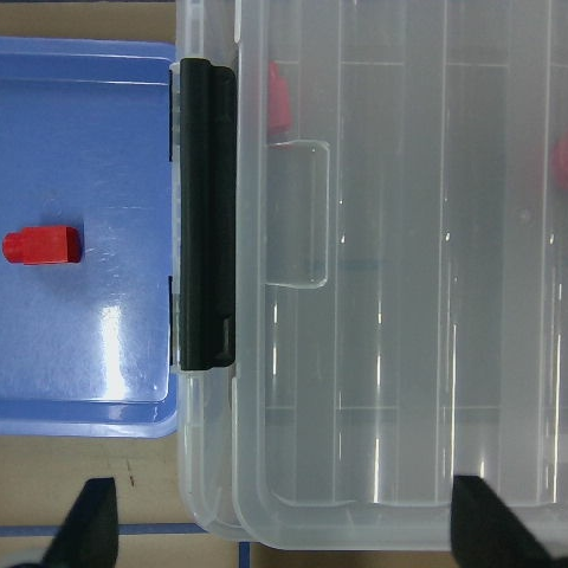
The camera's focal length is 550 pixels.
the blue tray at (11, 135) ahead of fingertips along the gripper's pointing direction	33.8 centimeters
Up or down in image to aim the gripper at the blue tray	up
left or right from the jaws to the blue tray	left
